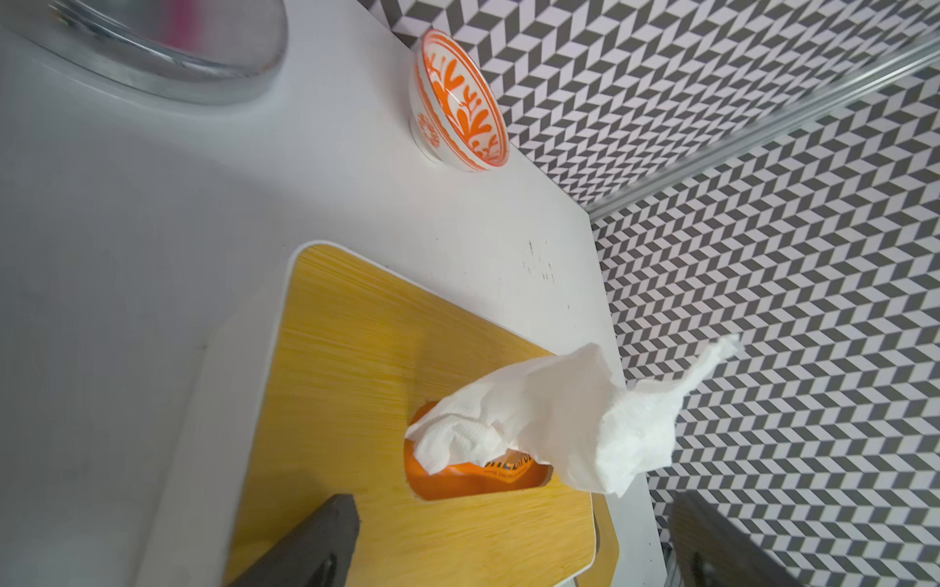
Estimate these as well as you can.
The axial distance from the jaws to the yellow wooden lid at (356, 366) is 1.2 in.
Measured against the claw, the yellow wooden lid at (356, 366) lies left.
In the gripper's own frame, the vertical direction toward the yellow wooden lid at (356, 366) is up.
